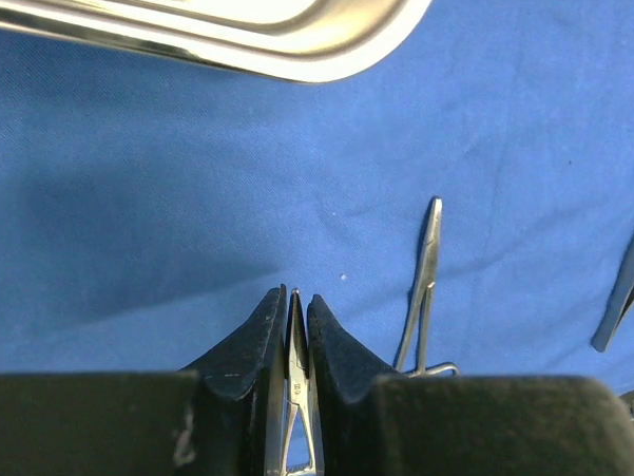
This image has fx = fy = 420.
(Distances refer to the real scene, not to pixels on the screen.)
Operator: How far is the spot at (610, 179) away from the spot at (359, 164)? Roughly is fine.
Robot: 0.13 meters
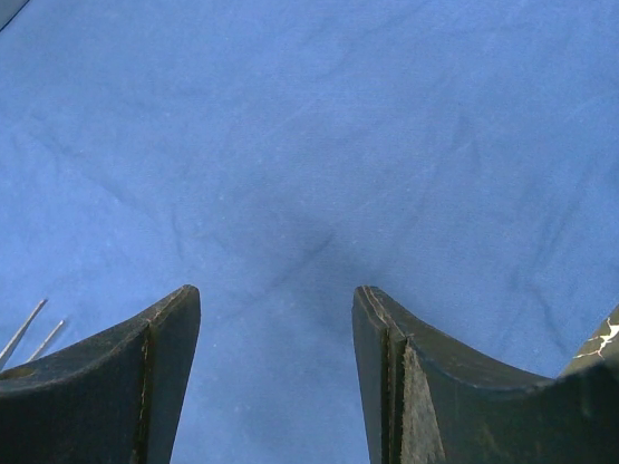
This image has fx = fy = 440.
Operator: How far is the spot at (276, 124) away from the spot at (216, 172)? Roughly is fine.
Robot: 0.05 meters
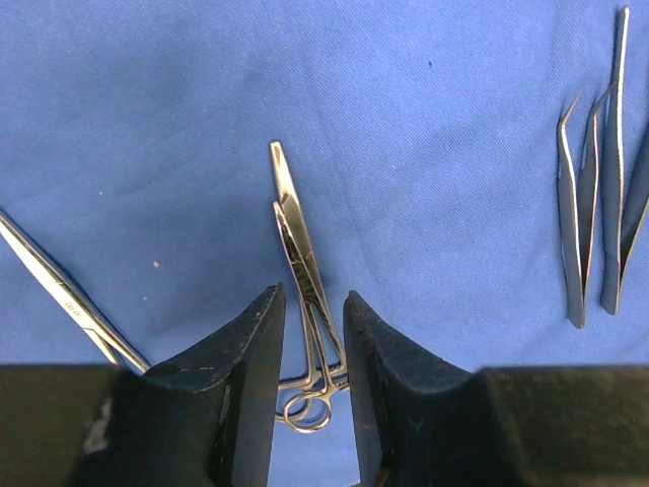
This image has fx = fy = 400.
Operator: How far is the spot at (338, 265) away from the spot at (322, 161)? Roughly is fine.
Robot: 0.04 meters
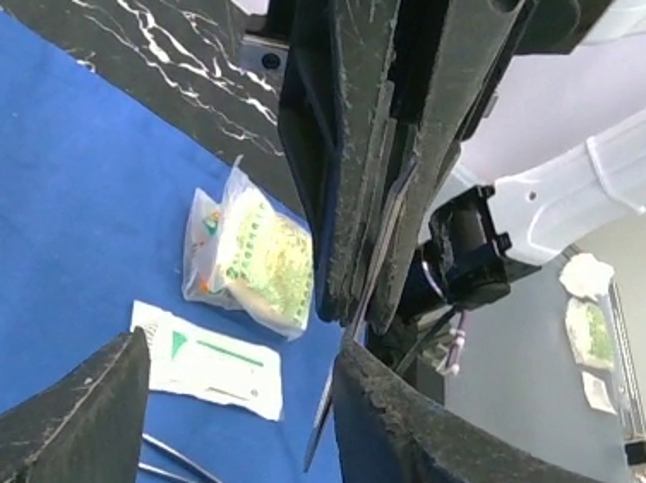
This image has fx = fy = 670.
Operator: How far is the spot at (353, 65) away from the spot at (511, 14)? Roughly is fine.
Robot: 0.04 meters
